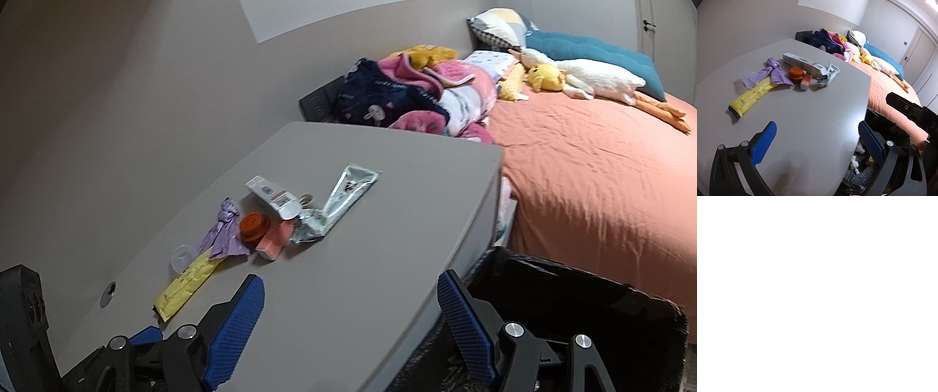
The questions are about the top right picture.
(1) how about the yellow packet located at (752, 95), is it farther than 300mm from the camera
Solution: No
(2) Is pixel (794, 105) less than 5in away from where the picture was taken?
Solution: No
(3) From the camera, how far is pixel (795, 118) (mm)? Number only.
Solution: 202
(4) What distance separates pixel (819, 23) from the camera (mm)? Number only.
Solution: 642
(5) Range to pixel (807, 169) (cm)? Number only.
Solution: 14.0
